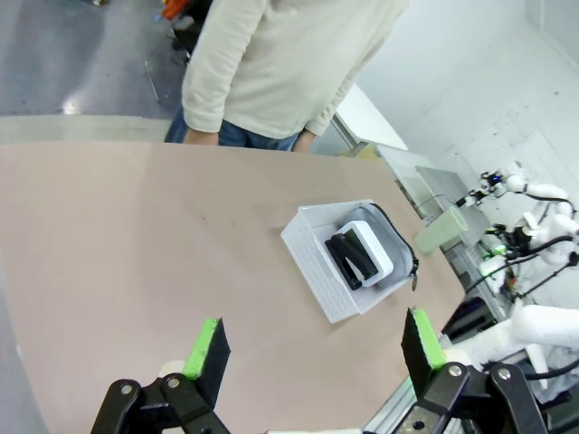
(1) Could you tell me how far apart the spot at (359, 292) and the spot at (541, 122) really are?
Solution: 288.9 cm.
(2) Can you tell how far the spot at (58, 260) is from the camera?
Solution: 33.3 cm.
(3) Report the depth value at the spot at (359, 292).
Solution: 66.3 cm.
